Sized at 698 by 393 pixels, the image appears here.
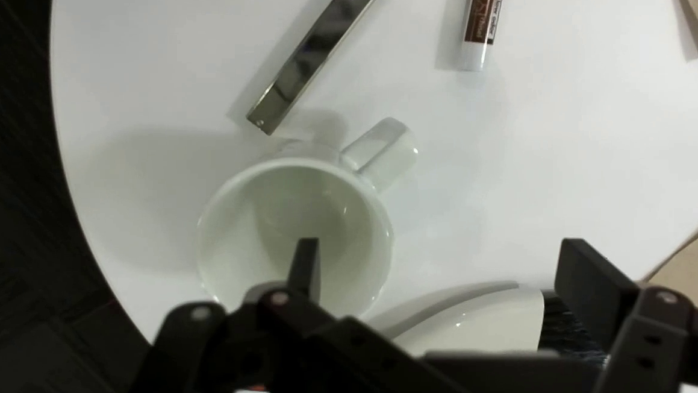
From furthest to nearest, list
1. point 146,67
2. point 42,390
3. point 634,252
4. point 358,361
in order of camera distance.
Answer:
point 42,390, point 634,252, point 146,67, point 358,361

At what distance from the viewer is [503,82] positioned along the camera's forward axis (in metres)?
0.270

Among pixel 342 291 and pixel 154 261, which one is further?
pixel 154 261

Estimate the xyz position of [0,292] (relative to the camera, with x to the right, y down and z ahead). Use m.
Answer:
(-0.849, 0.234, 1.083)

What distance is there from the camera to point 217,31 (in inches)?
9.99

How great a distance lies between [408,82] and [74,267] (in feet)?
3.602

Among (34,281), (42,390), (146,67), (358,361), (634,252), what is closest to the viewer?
(358,361)

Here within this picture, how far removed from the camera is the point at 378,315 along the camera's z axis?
31.8 centimetres

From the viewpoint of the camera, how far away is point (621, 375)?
0.078 m

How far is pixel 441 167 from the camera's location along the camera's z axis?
11.25 inches

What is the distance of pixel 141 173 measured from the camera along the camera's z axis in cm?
27.7

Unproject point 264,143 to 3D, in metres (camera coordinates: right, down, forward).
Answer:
(-0.053, -0.033, 0.275)

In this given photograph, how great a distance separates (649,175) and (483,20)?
15.8 cm

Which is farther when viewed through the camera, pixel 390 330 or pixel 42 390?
pixel 42 390

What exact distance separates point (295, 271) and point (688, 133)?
28.9 cm

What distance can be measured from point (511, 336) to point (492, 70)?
175mm

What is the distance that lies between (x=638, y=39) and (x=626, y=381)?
0.849 feet

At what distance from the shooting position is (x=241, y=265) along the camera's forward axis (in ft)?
0.746

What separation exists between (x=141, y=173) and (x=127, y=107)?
0.040 metres

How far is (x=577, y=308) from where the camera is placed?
144 mm

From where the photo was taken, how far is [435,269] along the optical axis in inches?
12.14

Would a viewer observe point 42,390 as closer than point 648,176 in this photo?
No

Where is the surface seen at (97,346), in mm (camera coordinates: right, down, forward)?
(-653, 390, 1151)
